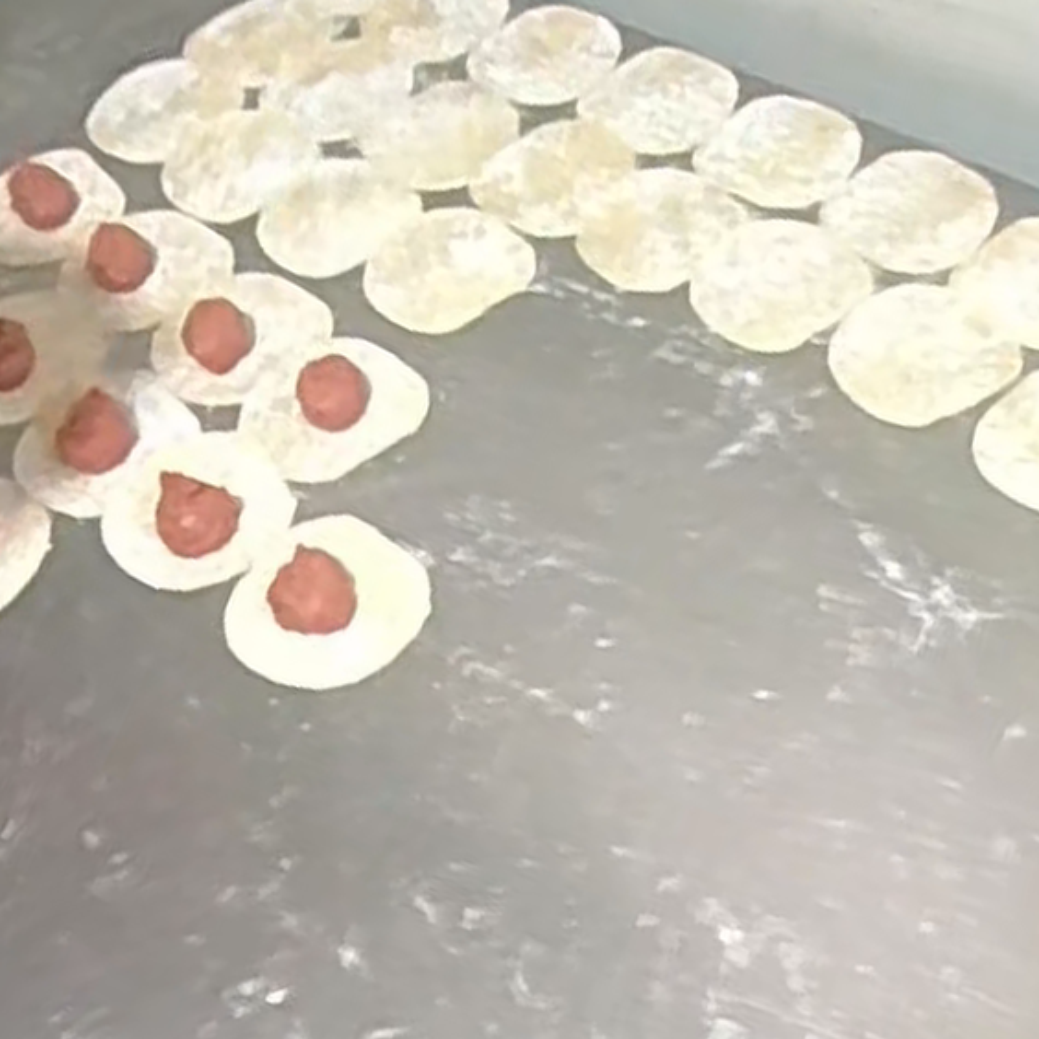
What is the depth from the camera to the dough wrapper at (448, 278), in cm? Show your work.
Opposite edges: (363, 270), (536, 270)
Real span parallel to the image plane ~ 8.8 cm
Apparent span = 536 - 363 = 173 px
Focal length ~ 1440 px
Depth = focal length * real span / apparent span = 1440 * 8.8 / 173 = 73.2 cm
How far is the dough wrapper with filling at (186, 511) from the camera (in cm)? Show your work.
Opposite edges: (126, 574), (265, 456)
Real span parallel to the image plane ~ 8.2 cm
Apparent span = sqrt((265 - 126)**2 + (574 - 456)**2) = 182 px
Depth = focal length * real span / apparent span = 1440 * 8.2 / 182 = 64.9 cm
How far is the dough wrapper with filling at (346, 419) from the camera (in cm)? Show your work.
Opposite edges: (399, 357), (282, 475)
Real span parallel to the image plane ~ 7.8 cm
Apparent span = sqrt((399 - 282)**2 + (475 - 357)**2) = 166 px
Depth = focal length * real span / apparent span = 1440 * 7.8 / 166 = 67.7 cm
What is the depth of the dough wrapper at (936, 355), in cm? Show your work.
Opposite edges: (855, 306), (974, 407)
Real span parallel to the image plane ~ 7.3 cm
Apparent span = sqrt((974 - 855)**2 + (407 - 306)**2) = 156 px
Depth = focal length * real span / apparent span = 1440 * 7.3 / 156 = 67.4 cm
